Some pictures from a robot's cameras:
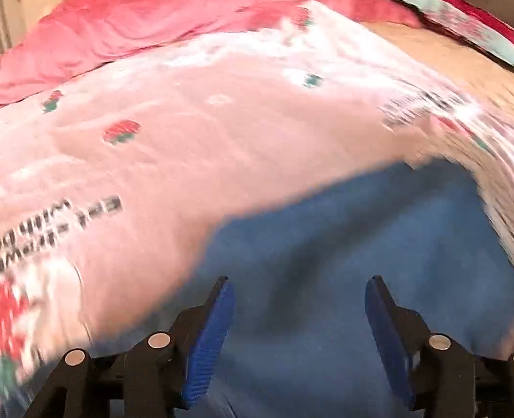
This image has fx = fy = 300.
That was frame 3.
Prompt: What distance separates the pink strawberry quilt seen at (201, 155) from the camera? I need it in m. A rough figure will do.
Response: 0.33

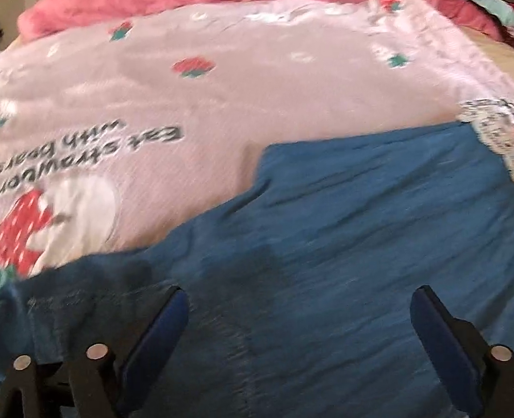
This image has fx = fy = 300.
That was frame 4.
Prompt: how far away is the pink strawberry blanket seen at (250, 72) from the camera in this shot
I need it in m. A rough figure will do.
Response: 0.35

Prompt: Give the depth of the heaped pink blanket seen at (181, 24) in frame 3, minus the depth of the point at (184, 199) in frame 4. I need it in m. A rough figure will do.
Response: 0.45

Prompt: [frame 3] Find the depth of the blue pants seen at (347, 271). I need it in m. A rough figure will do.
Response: 0.20

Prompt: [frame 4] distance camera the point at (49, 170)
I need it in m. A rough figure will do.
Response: 0.24

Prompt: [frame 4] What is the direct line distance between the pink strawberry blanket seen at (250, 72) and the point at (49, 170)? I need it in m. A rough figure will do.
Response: 0.26

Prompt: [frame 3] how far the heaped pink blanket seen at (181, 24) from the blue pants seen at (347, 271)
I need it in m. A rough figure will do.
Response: 0.76

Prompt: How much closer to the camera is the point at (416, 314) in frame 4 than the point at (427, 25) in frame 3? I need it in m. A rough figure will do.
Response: 0.78

